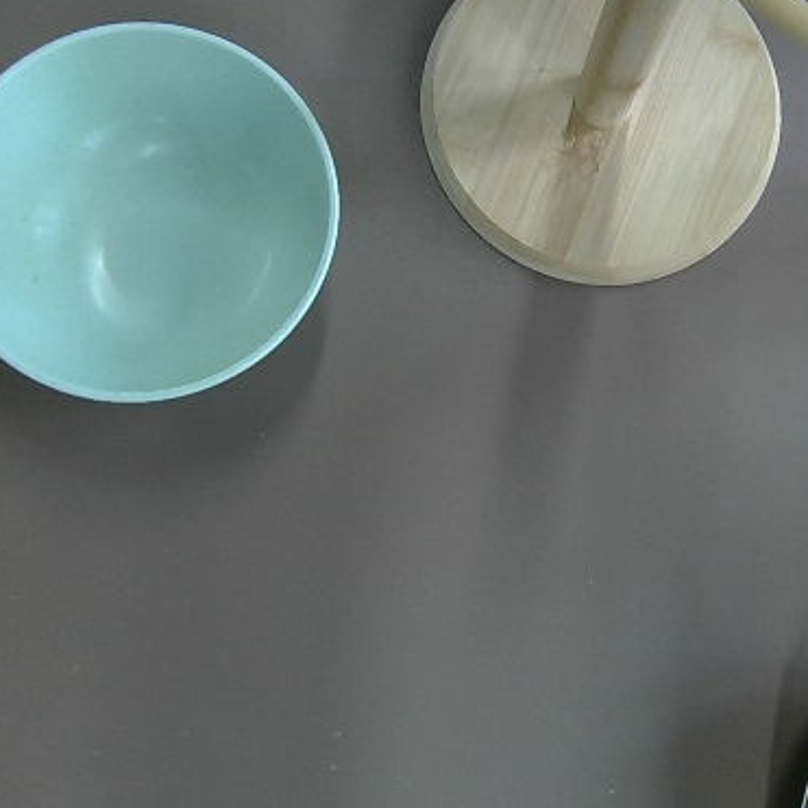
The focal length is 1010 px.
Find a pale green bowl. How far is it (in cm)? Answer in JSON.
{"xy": [136, 214], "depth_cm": 38.9}
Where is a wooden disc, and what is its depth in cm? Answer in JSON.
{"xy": [630, 210], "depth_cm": 40.7}
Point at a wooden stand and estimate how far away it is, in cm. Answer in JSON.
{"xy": [602, 86], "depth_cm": 37.5}
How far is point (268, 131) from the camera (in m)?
0.369
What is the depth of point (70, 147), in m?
0.373
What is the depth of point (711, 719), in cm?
39.0
